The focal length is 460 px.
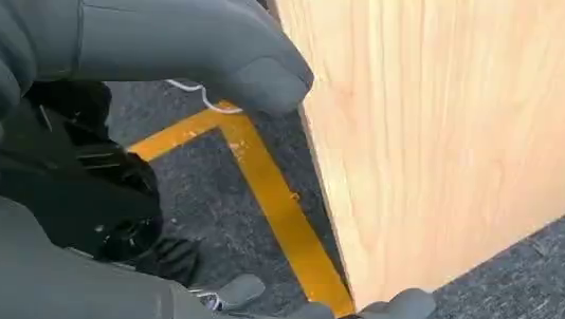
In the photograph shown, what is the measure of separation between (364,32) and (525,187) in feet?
1.33

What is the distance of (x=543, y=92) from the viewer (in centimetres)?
40.4

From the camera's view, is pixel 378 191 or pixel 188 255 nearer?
pixel 378 191

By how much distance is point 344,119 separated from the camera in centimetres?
31.2

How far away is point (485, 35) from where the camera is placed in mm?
313

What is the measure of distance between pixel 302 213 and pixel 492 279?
1.136 feet

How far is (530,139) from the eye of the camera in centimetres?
46.5

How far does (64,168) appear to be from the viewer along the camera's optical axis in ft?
1.05

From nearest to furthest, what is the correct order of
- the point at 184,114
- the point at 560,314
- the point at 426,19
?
the point at 426,19 → the point at 560,314 → the point at 184,114

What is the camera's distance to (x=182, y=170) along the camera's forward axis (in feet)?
3.13

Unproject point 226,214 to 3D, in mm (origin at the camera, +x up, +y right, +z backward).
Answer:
(-107, -104, -877)

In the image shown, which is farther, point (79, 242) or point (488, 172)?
point (488, 172)

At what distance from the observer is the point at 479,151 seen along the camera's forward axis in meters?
0.43

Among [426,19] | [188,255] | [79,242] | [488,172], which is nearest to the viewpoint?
[426,19]

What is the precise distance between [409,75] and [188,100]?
0.82 metres

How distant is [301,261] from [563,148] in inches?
17.71

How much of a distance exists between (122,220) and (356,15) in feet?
0.82

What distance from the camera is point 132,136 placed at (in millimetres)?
1032

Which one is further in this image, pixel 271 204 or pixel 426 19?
pixel 271 204

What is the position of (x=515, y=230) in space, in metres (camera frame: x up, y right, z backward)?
(-0.109, 0.357, -0.671)

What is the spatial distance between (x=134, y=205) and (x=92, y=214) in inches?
1.33

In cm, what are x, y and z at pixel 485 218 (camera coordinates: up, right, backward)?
(-7.6, 26.1, -56.9)

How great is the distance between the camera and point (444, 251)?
59.3cm
